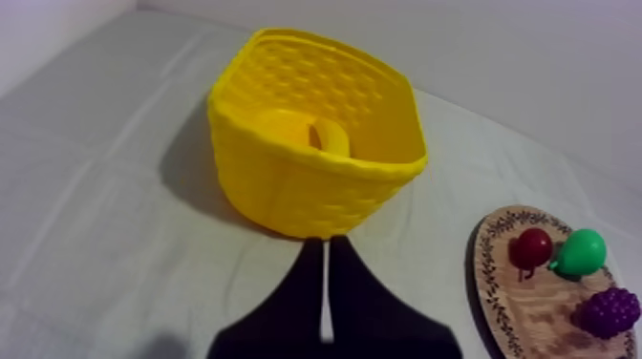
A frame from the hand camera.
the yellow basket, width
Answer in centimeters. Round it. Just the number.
18
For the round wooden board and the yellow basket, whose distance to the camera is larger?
yellow basket
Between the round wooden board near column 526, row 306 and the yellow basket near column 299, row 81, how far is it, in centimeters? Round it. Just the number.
40
